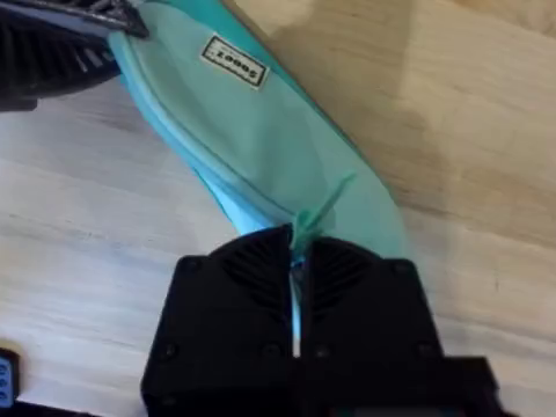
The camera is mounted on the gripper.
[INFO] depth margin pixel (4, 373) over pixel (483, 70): 0.13 meters
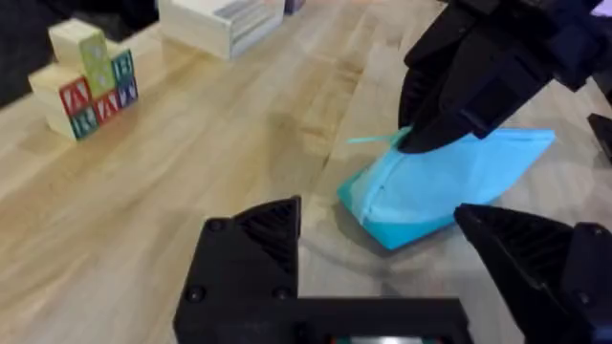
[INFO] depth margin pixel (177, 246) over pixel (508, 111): 0.08 meters
